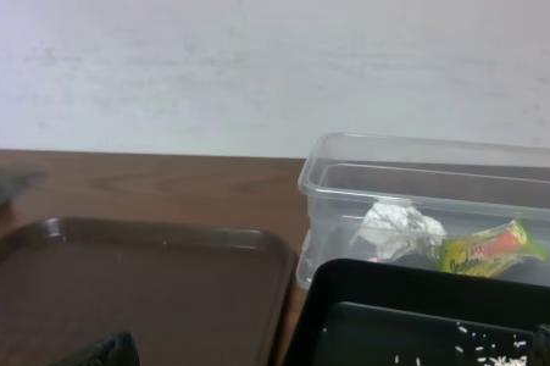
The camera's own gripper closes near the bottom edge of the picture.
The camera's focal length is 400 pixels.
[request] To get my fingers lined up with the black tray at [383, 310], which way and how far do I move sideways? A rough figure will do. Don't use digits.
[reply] Right by forty-nine millimetres
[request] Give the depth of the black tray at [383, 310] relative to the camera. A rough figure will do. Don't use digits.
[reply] Three hundred forty millimetres
